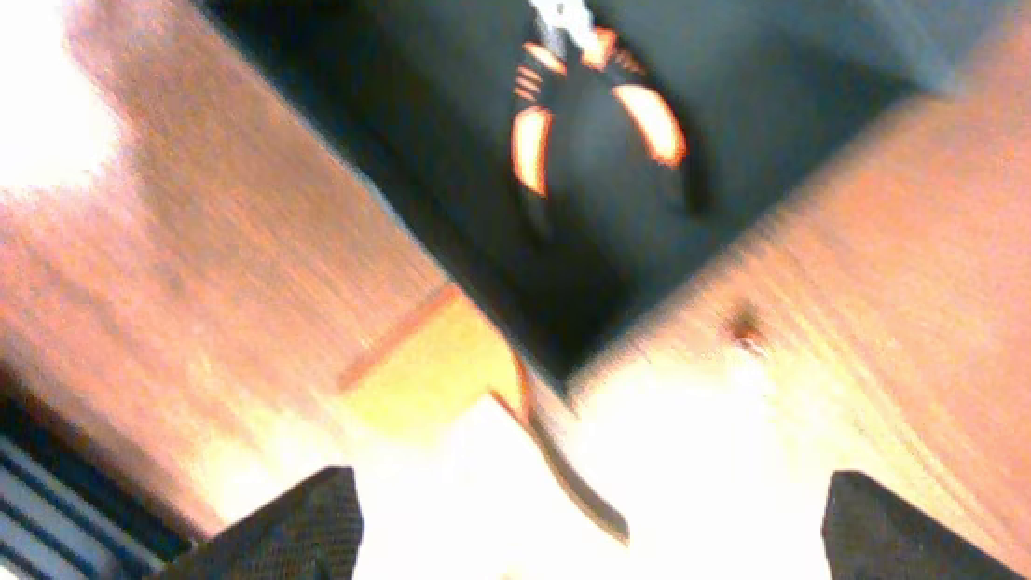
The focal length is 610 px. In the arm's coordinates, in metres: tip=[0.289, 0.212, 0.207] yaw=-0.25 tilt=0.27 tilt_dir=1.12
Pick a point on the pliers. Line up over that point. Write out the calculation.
Pliers: at (660, 135)
Going straight down, the gripper lands at: (570, 281)
Offset right in the image ≈ 0.043 m
Offset up in the image ≈ 0.071 m
Image right, in the arm's axes = (cos(yaw), sin(yaw)) = (cos(-0.25), sin(-0.25)) = (0.969, -0.247)
Image up, in the arm's axes = (-sin(yaw), cos(yaw)) = (0.247, 0.969)
Move = offset right × image right + offset up × image up = 0.043 × (0.969, -0.247) + 0.071 × (0.247, 0.969) = (0.059, 0.058) m
Target = tip + move = (0.289, 0.212) + (0.059, 0.058) = (0.348, 0.270) m
Length of the move = √(0.059² + 0.058²) = 0.083 m
Lined up before moving (within 0.02 m)? 0.083 ≥ 0.02, so no
